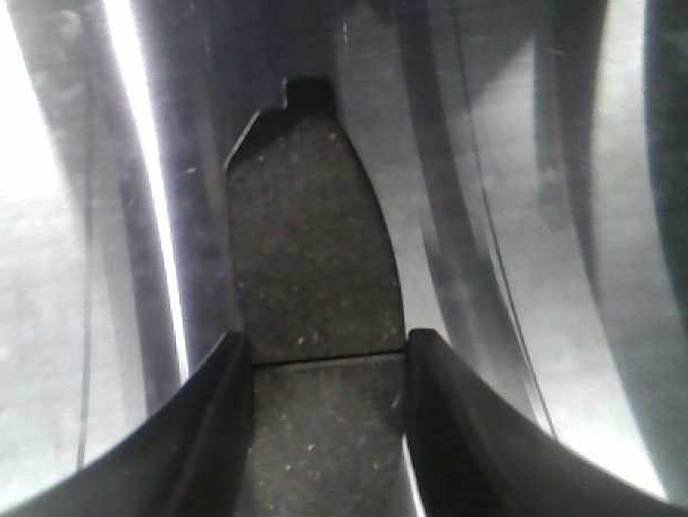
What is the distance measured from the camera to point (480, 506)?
0.238 feet

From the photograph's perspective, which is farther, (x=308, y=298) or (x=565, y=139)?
(x=565, y=139)

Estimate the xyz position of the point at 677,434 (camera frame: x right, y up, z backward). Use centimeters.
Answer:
(10.8, -5.7, -18.8)

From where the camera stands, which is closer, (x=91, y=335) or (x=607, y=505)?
(x=607, y=505)

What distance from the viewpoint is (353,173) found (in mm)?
115

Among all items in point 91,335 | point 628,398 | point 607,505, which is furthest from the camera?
point 91,335

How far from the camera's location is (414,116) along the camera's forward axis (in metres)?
0.236

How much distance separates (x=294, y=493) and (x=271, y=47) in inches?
7.07

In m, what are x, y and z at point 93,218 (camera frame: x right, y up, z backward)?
(-0.102, 0.016, -0.227)

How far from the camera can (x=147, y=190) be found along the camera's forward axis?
22.8 centimetres

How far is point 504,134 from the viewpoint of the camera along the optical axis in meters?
0.237

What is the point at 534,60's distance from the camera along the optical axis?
0.240 meters

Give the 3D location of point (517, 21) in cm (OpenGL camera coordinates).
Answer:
(7.5, 10.3, -24.1)

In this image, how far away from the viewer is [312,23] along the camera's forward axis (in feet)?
0.778

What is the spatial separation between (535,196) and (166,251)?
0.153 meters

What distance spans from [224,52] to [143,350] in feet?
0.418

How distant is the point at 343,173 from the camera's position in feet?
0.377

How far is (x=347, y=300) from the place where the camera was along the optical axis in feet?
0.394

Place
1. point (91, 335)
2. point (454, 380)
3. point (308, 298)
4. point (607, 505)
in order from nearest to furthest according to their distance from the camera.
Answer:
point (607, 505)
point (454, 380)
point (308, 298)
point (91, 335)

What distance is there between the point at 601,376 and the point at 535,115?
0.370 ft

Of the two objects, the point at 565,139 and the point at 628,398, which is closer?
the point at 628,398

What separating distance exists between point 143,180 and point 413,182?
112 millimetres

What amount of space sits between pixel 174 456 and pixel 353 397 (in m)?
0.058
